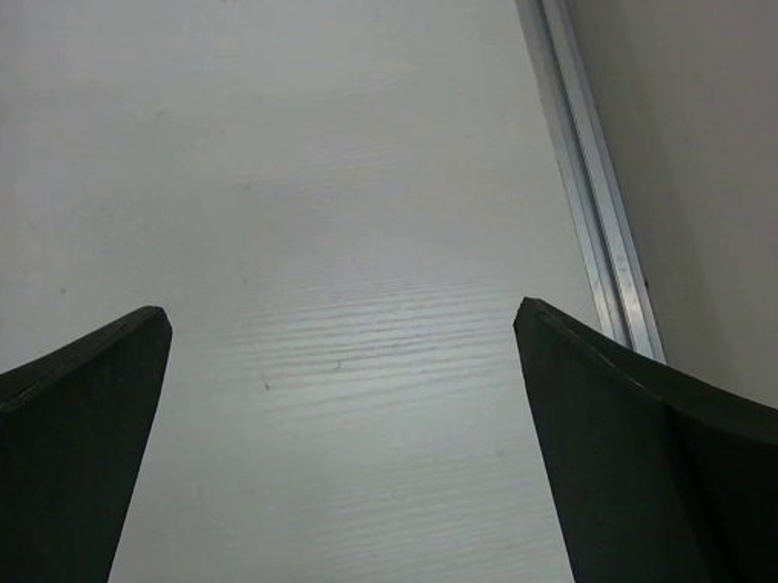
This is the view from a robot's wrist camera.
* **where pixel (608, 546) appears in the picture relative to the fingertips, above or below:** below
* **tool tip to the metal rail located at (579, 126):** 274 millimeters
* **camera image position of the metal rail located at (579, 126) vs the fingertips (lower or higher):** higher
